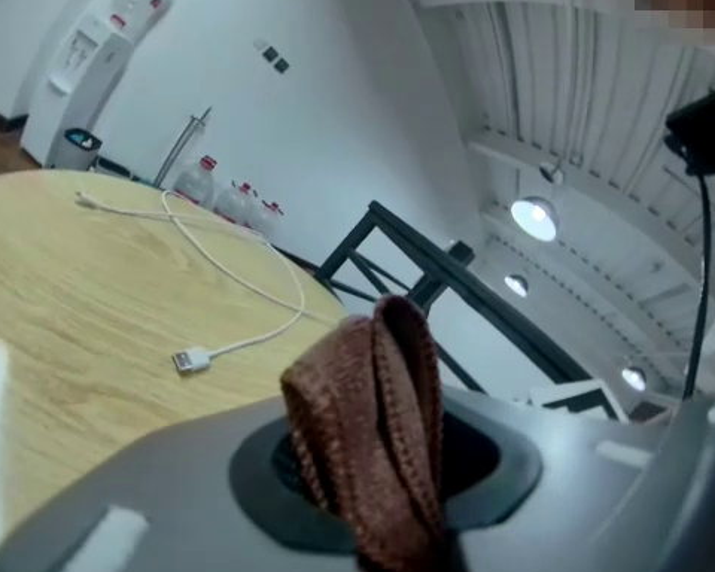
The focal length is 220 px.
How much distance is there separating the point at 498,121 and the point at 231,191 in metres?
2.755

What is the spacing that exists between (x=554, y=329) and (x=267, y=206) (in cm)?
500.0

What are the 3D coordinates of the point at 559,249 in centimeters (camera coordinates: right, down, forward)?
(312.8, -53.6, 270.7)

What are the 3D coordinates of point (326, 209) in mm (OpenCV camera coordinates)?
(-298, -736, 2077)

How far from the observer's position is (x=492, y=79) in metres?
1.429

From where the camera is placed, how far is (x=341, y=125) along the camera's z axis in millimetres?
1599

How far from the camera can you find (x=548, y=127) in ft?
4.584

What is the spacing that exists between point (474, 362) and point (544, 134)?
3.796m

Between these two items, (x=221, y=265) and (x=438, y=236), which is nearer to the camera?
(x=221, y=265)

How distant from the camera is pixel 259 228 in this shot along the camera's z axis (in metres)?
1.723

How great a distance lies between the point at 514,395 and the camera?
10.998 ft

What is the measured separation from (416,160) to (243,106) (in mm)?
1746

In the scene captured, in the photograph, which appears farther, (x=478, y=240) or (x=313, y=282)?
(x=478, y=240)

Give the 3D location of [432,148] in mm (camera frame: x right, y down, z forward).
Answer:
(823, -1529, 2151)

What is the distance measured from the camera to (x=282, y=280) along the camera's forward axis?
1.158 ft

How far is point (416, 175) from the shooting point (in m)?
2.323

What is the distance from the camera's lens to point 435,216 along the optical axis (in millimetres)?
3004

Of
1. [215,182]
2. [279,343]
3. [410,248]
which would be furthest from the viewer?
[215,182]

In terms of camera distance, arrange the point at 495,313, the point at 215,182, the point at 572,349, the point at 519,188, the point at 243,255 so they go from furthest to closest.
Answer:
1. the point at 572,349
2. the point at 519,188
3. the point at 215,182
4. the point at 495,313
5. the point at 243,255

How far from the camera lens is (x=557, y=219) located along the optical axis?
1370 millimetres

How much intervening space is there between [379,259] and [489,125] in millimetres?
2149

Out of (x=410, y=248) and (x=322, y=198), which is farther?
(x=322, y=198)

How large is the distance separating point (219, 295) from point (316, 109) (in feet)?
5.932
